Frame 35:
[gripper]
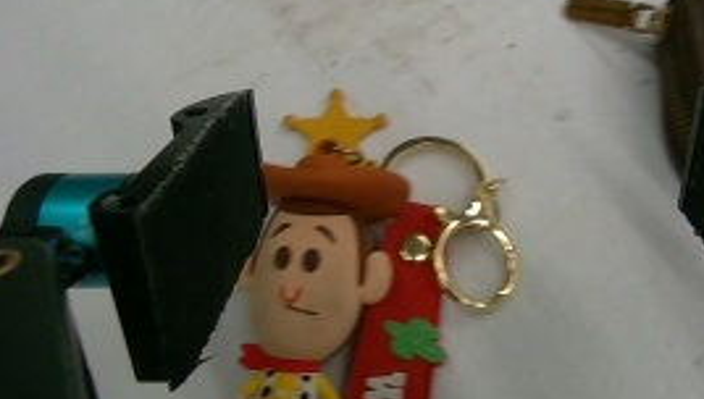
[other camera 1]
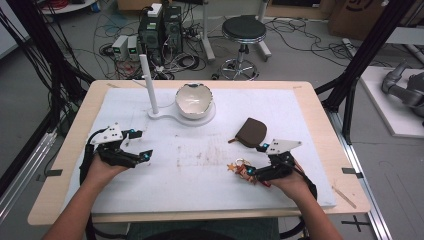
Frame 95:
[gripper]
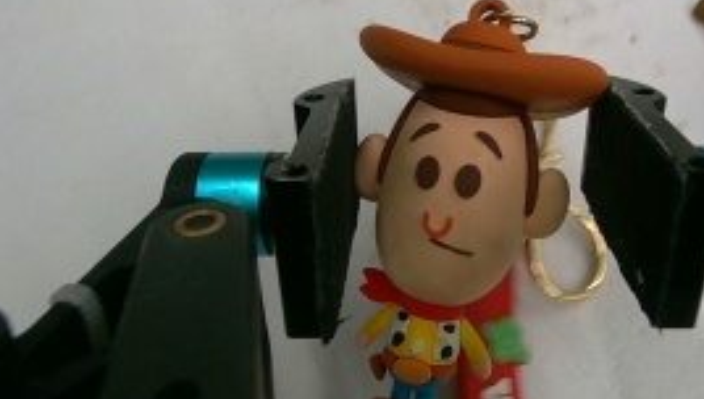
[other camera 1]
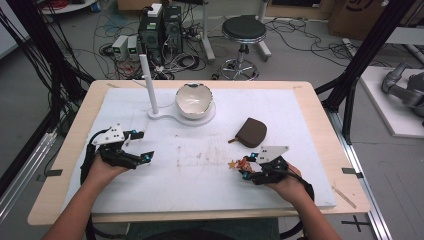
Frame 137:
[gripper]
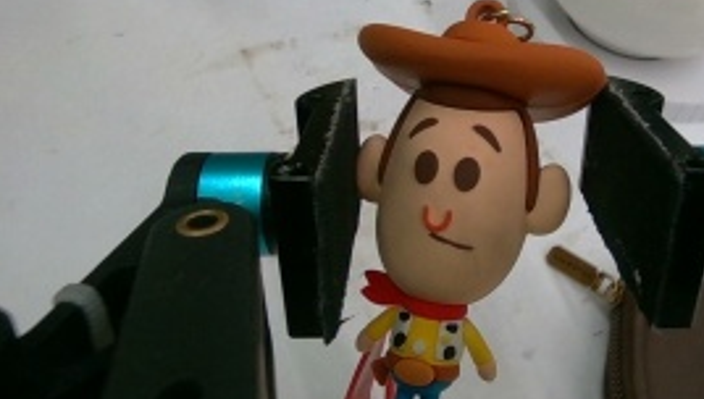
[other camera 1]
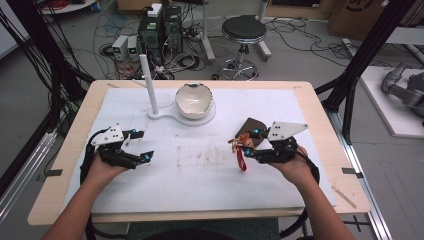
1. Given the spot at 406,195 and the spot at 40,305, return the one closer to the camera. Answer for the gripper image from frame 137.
the spot at 406,195
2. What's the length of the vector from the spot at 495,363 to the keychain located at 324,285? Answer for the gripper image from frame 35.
1.7in
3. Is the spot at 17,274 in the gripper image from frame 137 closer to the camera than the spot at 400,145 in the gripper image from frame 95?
no
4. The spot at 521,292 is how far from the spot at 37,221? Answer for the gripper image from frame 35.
4.0in
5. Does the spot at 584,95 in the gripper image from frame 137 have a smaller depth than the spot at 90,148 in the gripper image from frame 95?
yes
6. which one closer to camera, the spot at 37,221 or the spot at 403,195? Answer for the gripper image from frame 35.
the spot at 37,221
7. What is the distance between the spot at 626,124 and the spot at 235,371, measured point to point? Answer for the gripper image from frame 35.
5.0in
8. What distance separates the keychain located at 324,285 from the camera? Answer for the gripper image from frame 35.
4.9in
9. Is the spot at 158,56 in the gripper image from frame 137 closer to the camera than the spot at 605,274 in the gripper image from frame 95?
no
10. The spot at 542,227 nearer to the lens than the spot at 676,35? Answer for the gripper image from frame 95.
yes
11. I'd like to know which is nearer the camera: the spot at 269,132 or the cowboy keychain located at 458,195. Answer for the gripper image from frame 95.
the cowboy keychain located at 458,195
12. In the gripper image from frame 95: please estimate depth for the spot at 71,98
5.9in
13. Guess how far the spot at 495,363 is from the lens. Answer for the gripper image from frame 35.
5.2in
